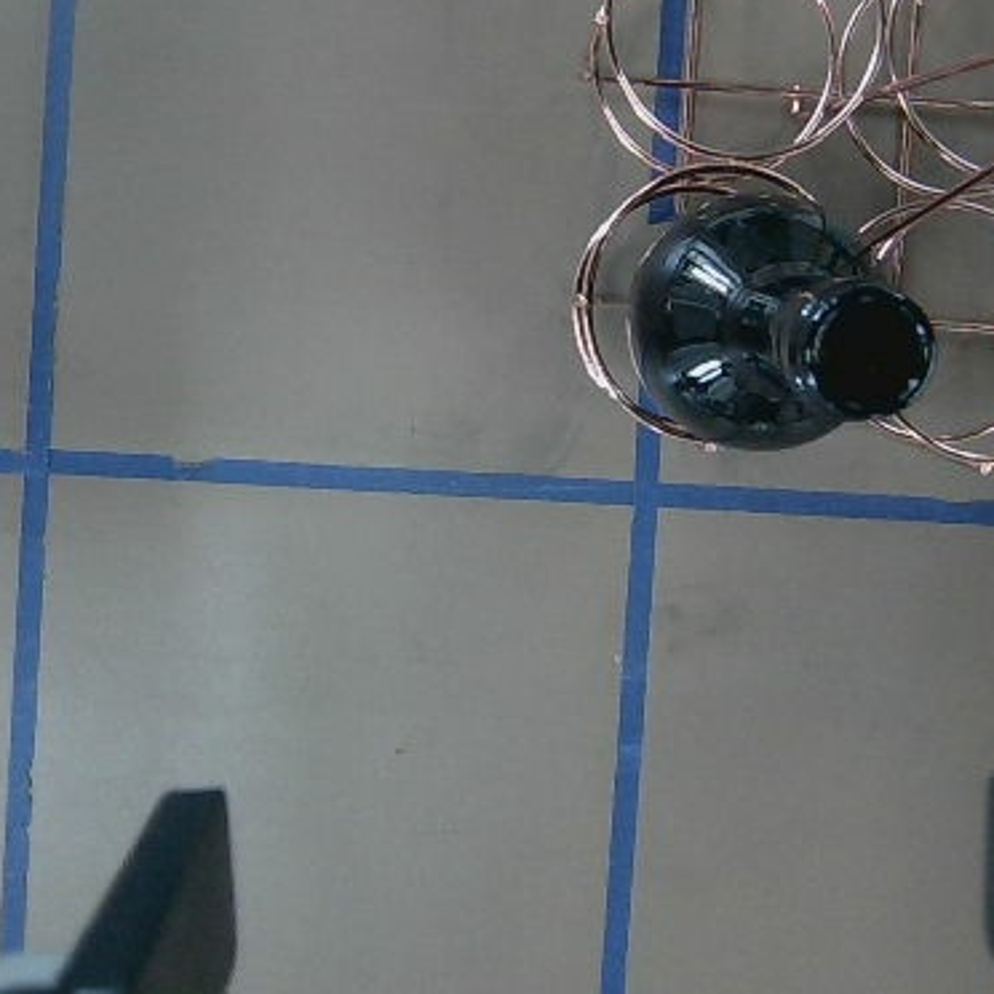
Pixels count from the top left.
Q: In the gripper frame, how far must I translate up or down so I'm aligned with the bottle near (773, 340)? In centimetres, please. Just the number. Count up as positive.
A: 5.1
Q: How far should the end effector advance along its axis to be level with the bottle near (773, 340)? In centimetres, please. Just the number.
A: 11.1
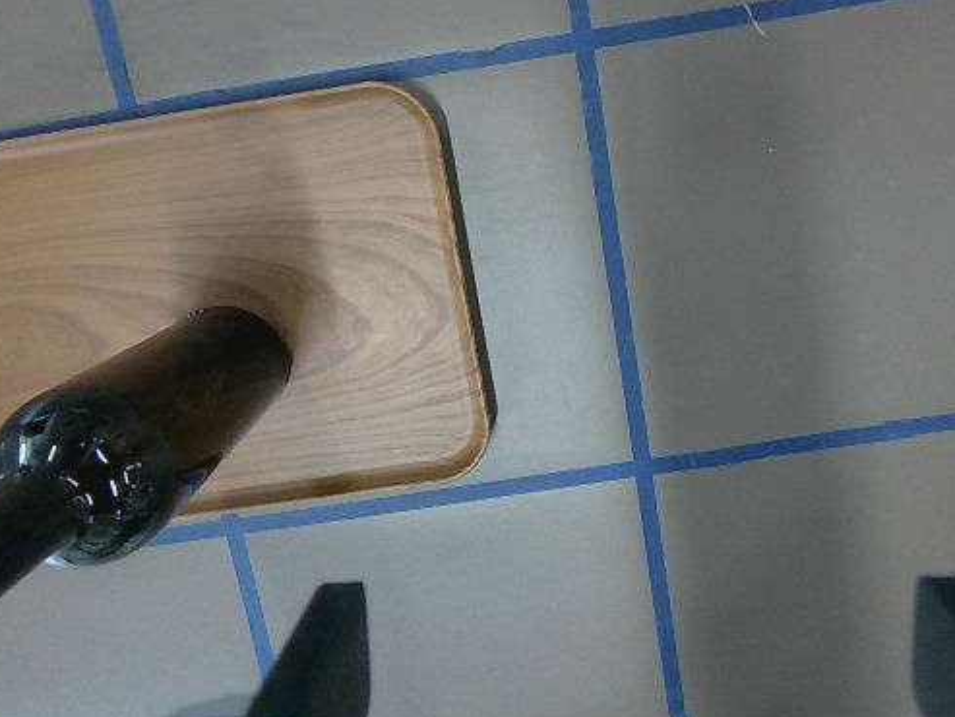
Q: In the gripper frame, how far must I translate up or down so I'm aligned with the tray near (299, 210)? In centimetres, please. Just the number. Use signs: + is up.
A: 6.1
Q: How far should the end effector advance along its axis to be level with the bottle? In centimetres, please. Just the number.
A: 15.8
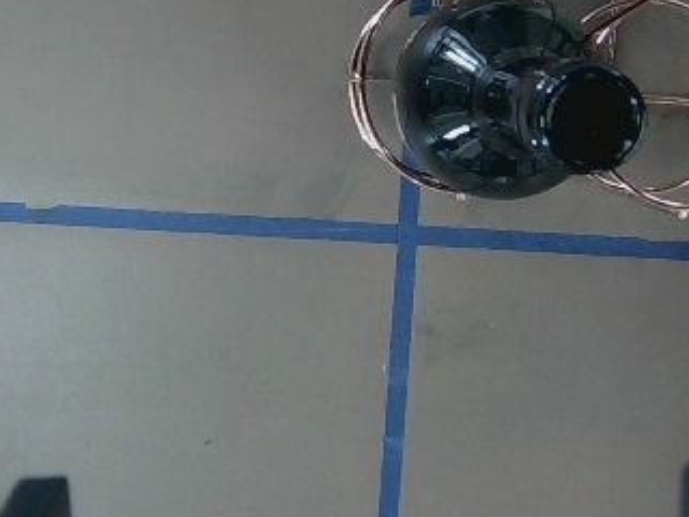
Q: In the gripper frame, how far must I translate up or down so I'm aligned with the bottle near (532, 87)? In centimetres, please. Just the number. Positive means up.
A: 6.0
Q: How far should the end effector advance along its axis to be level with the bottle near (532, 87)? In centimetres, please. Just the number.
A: 9.5
